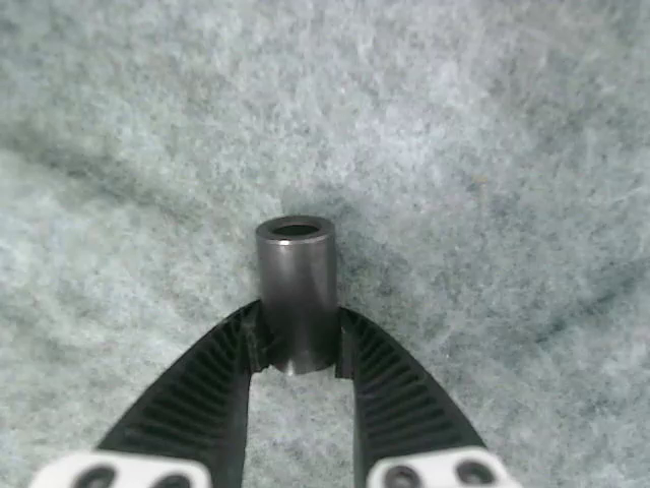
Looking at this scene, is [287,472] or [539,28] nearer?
[539,28]

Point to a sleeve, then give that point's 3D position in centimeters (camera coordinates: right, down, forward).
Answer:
(296, 276), at (-0.9, 0.7, 10.2)

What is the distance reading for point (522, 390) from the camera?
132 millimetres

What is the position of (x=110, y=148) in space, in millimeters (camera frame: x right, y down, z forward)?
(-52, -22, 107)

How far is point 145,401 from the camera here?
0.281 feet

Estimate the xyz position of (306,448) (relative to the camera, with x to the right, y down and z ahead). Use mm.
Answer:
(-8, 58, 132)

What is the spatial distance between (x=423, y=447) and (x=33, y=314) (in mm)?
99

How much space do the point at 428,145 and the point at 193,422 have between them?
0.081 metres

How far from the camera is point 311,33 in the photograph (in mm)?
105

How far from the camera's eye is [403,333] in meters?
0.126

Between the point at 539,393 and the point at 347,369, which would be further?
the point at 539,393

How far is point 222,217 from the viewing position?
4.48 inches

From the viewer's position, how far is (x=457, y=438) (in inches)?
3.23

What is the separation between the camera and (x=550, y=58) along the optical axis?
4.35 inches

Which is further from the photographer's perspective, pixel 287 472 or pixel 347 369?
pixel 287 472

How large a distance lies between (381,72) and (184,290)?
0.239 feet

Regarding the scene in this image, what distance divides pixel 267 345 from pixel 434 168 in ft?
0.198

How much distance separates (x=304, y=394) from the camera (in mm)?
128
